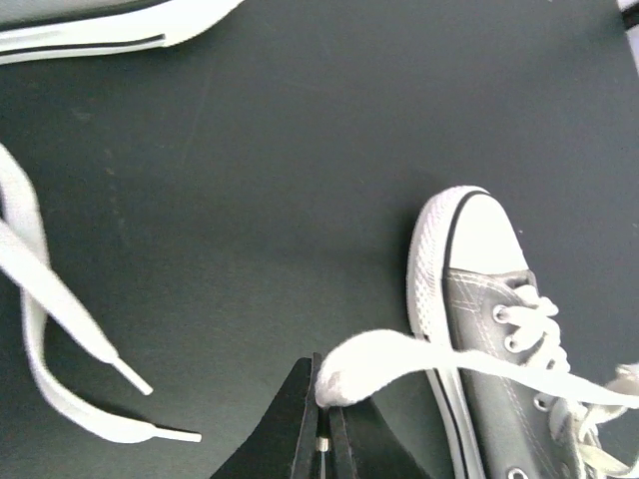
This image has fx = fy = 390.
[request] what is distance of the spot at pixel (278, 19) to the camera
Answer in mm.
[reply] 220 mm
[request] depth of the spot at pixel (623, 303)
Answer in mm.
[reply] 411 mm
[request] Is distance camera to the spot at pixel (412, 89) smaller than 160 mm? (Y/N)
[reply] N
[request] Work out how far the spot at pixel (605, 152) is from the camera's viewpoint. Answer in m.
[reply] 0.481 m
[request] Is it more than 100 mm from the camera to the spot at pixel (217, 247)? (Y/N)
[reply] Y
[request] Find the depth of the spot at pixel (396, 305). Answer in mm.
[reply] 223 mm
